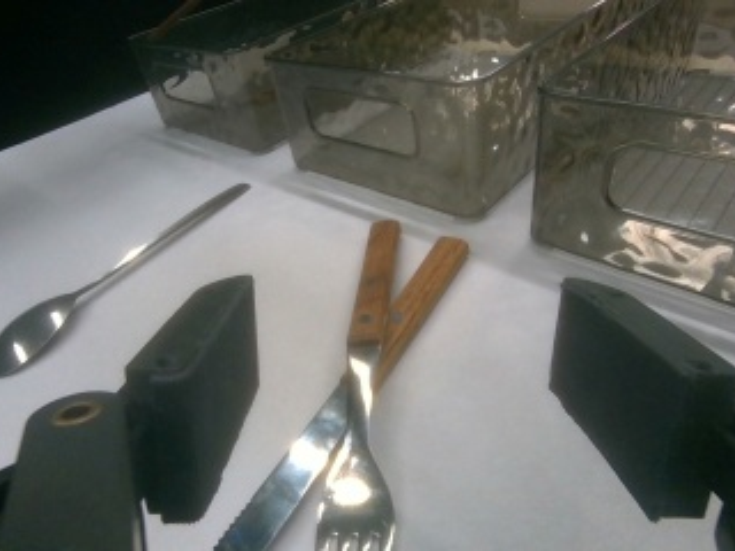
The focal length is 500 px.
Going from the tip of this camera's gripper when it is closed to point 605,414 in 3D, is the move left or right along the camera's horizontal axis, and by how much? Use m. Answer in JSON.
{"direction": "right", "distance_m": 0.032}

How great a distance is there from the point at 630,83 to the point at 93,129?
1.509 ft

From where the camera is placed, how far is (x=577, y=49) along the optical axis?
0.291 metres

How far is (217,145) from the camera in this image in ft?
1.334

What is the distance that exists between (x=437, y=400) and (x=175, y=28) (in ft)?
1.323

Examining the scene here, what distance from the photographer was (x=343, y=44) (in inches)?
14.17

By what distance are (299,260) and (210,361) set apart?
7.73 inches

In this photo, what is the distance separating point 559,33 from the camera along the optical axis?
268 millimetres

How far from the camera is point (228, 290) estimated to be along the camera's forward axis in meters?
0.090

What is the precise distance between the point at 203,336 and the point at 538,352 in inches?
6.13

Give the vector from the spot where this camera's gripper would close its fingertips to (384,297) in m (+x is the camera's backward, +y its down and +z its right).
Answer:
(-0.097, 0.003, 0.000)

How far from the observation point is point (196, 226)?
0.312 meters

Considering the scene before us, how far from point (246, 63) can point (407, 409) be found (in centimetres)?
26.9

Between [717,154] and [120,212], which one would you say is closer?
[717,154]

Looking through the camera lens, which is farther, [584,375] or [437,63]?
[437,63]

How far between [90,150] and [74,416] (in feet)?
1.462

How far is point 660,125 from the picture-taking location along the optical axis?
0.588ft

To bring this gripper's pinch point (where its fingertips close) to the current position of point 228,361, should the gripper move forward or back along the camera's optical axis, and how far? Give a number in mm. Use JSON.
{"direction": "back", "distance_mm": 30}

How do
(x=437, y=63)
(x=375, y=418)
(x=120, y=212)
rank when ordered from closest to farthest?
(x=375, y=418), (x=120, y=212), (x=437, y=63)

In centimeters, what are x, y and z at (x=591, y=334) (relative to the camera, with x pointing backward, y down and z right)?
(-8.5, 1.0, 3.8)

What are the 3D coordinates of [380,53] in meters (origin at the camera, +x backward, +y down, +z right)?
(-0.398, -0.177, 0.010)

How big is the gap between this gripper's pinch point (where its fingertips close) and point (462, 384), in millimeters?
92

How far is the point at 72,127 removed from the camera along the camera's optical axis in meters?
0.490

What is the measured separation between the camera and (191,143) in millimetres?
417

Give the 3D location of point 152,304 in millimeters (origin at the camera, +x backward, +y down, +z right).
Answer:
(-256, 15, -111)

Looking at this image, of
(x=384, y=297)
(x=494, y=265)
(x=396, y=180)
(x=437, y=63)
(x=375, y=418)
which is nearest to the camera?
(x=375, y=418)

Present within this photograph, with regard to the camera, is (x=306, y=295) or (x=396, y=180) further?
(x=396, y=180)
